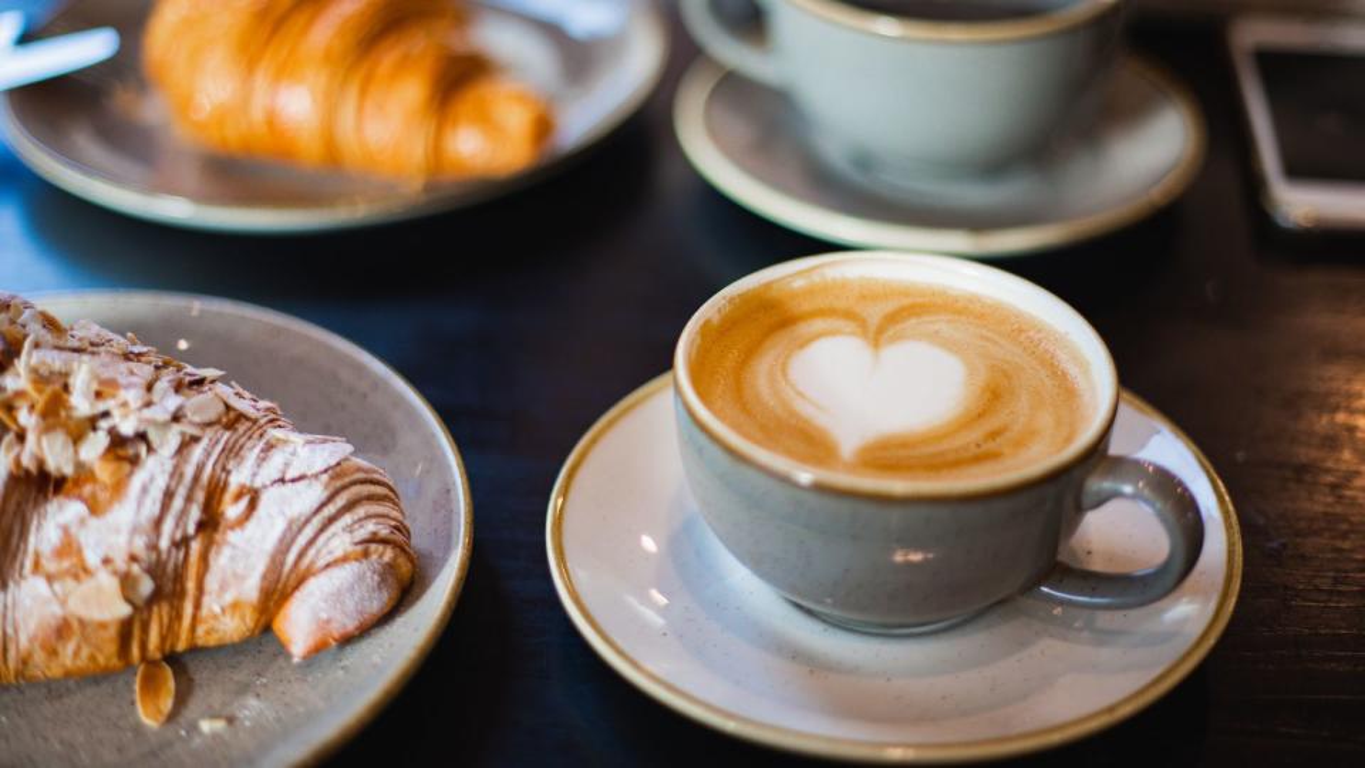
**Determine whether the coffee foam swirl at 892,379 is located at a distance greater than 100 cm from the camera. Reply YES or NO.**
NO

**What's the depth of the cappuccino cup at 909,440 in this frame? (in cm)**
About 45.7 cm.

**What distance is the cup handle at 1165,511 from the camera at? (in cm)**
The cup handle at 1165,511 sits about 43.3 cm away.

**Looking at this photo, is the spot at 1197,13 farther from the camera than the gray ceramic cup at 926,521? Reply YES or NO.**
YES

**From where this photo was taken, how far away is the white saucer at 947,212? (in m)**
Looks like 0.637 m.

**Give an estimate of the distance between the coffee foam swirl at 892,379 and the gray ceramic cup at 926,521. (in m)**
Roughly 0.062 m.

